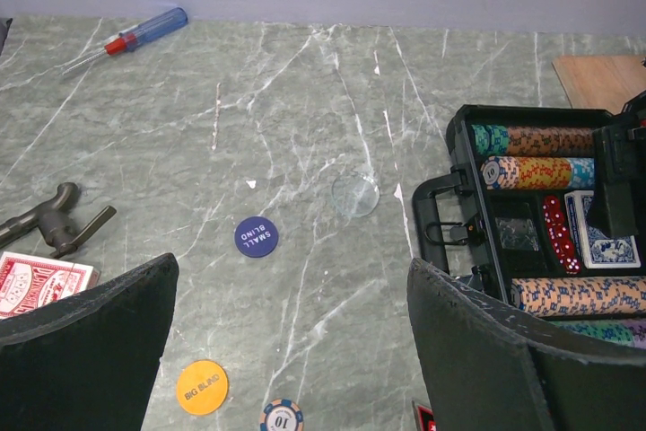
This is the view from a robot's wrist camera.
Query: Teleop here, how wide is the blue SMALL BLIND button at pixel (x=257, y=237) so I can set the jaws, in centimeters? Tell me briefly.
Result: Looks like 4.8 centimeters.
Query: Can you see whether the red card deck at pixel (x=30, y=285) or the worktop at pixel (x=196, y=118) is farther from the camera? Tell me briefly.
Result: The worktop lies farther out.
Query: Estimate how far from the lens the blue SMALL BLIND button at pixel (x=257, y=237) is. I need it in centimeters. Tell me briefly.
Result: Depth: 43.1 centimeters.
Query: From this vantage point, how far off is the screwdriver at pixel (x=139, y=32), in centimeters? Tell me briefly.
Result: Looks like 51.7 centimeters.
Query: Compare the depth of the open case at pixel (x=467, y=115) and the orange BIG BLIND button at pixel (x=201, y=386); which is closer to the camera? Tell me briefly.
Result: The orange BIG BLIND button is nearer the lens.
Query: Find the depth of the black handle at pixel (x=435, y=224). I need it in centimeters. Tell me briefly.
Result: 43.6 centimeters, roughly.
